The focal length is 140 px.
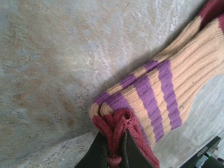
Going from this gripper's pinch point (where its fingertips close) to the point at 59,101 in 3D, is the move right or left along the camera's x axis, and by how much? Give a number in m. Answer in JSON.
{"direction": "left", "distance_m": 0.030}

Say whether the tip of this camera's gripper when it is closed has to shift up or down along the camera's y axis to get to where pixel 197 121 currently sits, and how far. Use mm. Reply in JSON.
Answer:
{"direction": "down", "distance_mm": 30}

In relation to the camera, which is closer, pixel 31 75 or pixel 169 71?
pixel 31 75

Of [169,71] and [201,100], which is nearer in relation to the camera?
[169,71]

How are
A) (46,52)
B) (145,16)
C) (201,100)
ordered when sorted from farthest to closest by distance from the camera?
1. (201,100)
2. (145,16)
3. (46,52)

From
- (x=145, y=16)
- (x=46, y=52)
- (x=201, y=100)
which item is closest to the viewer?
(x=46, y=52)

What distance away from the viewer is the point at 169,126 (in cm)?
13.8

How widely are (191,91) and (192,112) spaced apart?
8.1cm

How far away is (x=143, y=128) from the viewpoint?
0.12 m

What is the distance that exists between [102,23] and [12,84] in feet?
0.17

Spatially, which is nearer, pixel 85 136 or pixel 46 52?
pixel 46 52

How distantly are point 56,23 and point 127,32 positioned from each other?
40 mm

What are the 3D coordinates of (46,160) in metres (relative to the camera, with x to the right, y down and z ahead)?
(-0.042, 0.049, 0.087)

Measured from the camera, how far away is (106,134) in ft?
0.25

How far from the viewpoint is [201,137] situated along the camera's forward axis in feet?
0.95

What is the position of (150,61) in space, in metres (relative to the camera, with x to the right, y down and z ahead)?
(0.028, -0.017, 0.098)

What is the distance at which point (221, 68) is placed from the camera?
153 mm

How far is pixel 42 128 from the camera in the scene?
0.08m

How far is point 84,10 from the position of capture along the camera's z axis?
0.06 m

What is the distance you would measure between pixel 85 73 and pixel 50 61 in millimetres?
19

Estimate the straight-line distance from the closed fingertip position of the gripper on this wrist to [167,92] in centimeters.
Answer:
5.6

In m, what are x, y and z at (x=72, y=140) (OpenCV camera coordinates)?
(-0.027, 0.038, 0.092)

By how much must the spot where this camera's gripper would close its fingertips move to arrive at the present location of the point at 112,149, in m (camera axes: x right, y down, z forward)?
(-0.001, 0.004, -0.019)

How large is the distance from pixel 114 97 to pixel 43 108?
0.04 meters

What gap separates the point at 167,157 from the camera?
22.0cm

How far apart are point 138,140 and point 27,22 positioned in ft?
0.32

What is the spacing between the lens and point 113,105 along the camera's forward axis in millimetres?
89
